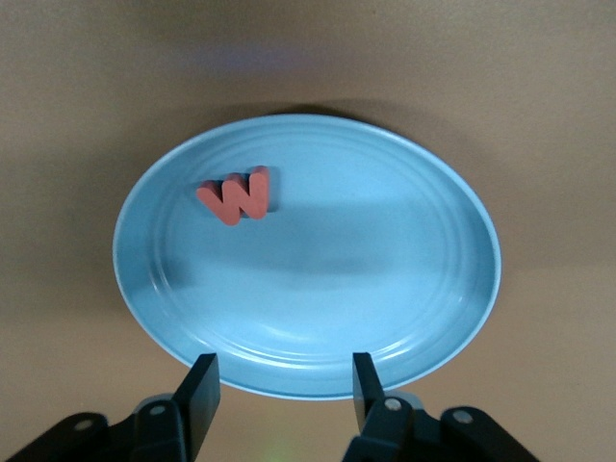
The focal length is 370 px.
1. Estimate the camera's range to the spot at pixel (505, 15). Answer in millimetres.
The camera is 138 mm from the spot at pixel (505, 15).
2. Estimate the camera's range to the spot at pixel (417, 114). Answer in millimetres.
The camera is 161 mm from the spot at pixel (417, 114).
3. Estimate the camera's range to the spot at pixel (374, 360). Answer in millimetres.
The camera is 244 mm from the spot at pixel (374, 360).
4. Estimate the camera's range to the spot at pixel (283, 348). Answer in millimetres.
The camera is 252 mm from the spot at pixel (283, 348).
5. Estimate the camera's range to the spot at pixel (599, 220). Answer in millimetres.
The camera is 188 mm from the spot at pixel (599, 220).
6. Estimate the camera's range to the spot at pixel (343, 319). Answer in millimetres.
The camera is 236 mm from the spot at pixel (343, 319).
